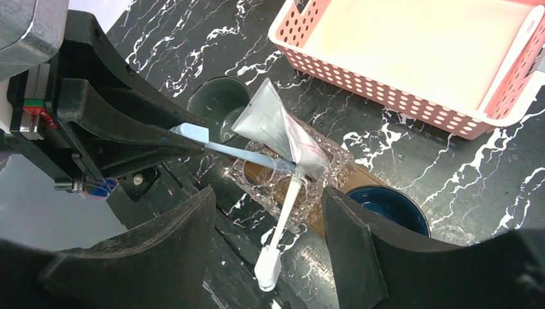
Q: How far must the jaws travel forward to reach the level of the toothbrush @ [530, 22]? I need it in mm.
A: 258 mm
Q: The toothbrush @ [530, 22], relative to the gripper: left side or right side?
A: right
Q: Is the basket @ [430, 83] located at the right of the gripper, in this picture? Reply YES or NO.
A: YES
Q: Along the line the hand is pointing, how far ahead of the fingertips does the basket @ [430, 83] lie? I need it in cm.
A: 22 cm
